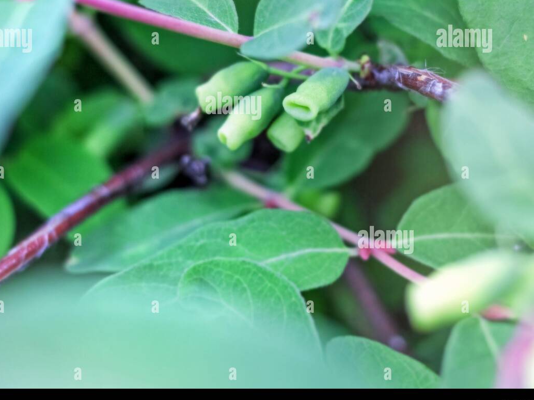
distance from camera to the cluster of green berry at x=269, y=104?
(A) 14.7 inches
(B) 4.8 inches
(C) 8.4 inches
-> (B) 4.8 inches
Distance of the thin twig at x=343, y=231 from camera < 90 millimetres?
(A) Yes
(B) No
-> (B) No
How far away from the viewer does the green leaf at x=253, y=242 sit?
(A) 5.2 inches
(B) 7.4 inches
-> (A) 5.2 inches
